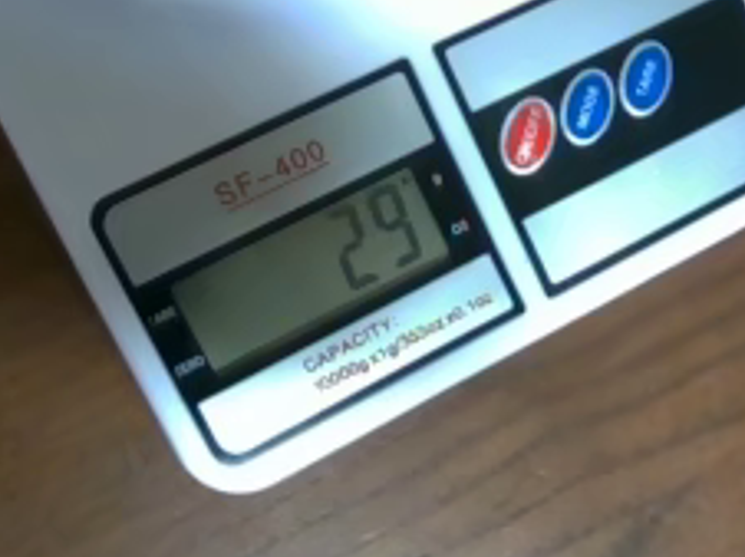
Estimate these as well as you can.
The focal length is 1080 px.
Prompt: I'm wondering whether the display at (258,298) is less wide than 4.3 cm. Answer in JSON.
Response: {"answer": true}

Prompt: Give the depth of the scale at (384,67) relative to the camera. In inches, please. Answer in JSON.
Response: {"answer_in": 8.2}

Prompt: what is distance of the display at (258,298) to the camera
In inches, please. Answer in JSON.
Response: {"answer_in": 8.0}

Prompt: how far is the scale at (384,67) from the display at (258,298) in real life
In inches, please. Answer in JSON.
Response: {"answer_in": 2.0}

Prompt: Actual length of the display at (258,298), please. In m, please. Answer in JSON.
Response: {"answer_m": 0.051}

